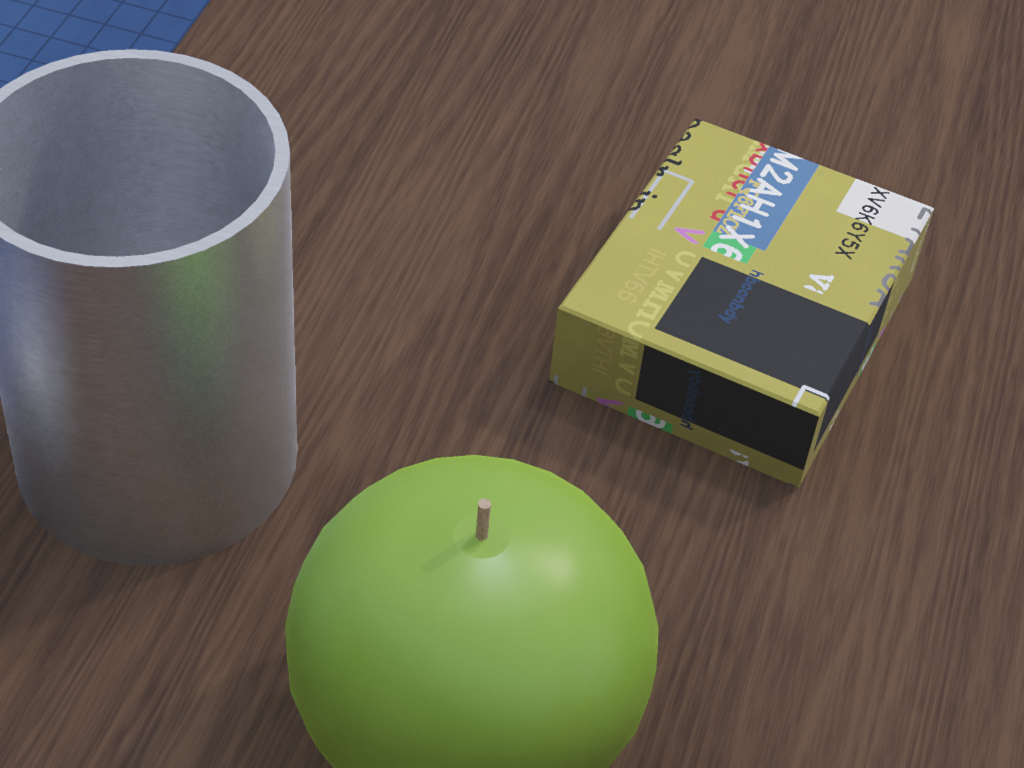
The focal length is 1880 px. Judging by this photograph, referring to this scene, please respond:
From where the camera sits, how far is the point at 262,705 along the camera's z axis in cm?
42.7

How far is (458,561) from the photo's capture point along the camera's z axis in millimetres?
368

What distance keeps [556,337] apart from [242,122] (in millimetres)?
106

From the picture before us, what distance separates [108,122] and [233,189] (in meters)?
0.032

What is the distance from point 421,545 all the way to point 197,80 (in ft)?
0.408

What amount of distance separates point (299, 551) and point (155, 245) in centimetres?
8.3

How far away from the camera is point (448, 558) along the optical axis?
0.369 meters

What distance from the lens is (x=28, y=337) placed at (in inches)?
15.72

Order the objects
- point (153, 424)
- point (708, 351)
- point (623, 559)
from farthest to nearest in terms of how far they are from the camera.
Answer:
point (708, 351)
point (153, 424)
point (623, 559)

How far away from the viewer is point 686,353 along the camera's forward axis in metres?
0.469

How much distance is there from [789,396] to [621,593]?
4.05 inches

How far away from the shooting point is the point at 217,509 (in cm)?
44.3

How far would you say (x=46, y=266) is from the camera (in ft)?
1.243

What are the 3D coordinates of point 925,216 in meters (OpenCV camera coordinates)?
(0.112, -0.045, 0.510)

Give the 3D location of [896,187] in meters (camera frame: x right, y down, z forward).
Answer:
(0.115, -0.059, 0.561)

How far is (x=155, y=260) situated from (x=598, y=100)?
232 millimetres

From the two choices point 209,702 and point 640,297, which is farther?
point 640,297

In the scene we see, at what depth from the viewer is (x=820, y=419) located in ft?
1.521

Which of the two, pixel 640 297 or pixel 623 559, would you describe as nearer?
pixel 623 559

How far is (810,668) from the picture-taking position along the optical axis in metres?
0.444

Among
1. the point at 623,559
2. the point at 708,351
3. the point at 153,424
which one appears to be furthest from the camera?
the point at 708,351

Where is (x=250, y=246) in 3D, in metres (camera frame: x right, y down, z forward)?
(-0.055, -0.029, 0.392)
